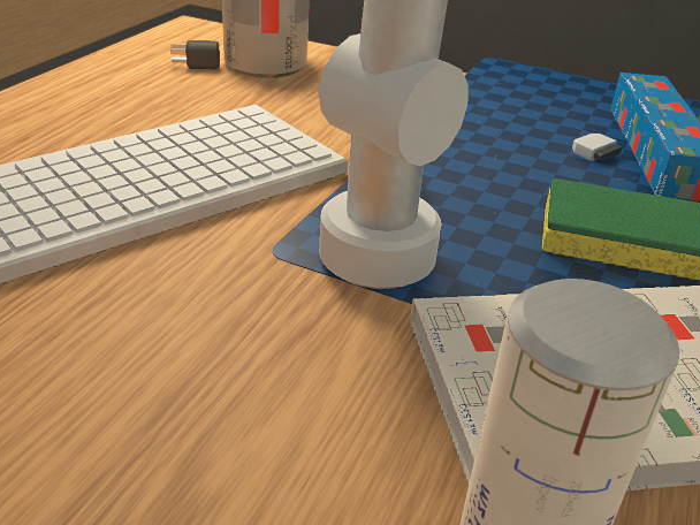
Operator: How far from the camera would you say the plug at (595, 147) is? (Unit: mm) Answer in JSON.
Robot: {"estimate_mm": 642}
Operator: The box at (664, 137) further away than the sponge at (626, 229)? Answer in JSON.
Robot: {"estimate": true}
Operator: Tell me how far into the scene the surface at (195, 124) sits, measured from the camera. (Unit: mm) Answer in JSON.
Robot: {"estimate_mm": 621}
